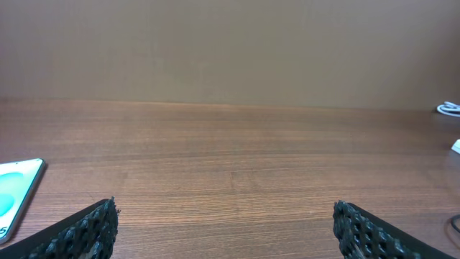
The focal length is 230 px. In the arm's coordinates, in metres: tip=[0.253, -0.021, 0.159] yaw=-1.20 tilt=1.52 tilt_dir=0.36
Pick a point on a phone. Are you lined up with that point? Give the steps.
Phone: pixel (21, 173)
Where the gripper would land if it went straight down: below the picture
Gap right in the picture ≈ -0.286 m
Gap up in the picture ≈ 0.193 m
Picture right, in the arm's axes = (cos(yaw), sin(yaw)) = (cos(-1.20), sin(-1.20)) = (0.362, -0.932)
Picture up, in the arm's axes = (-sin(yaw), cos(yaw)) = (0.932, 0.362)
Move = gap right · picture right + gap up · picture up = -0.286 · (0.362, -0.932) + 0.193 · (0.932, 0.362) = (0.076, 0.336) m
New position = tip + move = (0.253, -0.021) + (0.076, 0.336) = (0.329, 0.315) m
Length of the move = √(0.076² + 0.336²) = 0.344 m
Lined up (within 0.02 m)? 0.344 ≥ 0.02, so no
